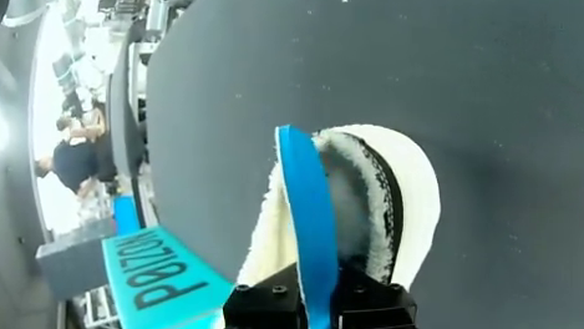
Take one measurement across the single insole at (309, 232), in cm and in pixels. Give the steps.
Real size ≈ 1.3 cm
Edges: (296, 235), (335, 228)
Size in pixels = √((335 − 296)² + (235 − 228)²) = 40 px
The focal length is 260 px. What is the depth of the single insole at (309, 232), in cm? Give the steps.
Depth = focal length × real size / size in pixels = 260 × 1.3 / 40 = 8.4 cm
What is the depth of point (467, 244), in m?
0.113
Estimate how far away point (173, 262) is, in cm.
35.1
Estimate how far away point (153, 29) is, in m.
2.317
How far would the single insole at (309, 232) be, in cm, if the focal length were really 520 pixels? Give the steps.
Depth = focal length × real size / size in pixels = 520 × 1.3 / 40 = 16.9 cm
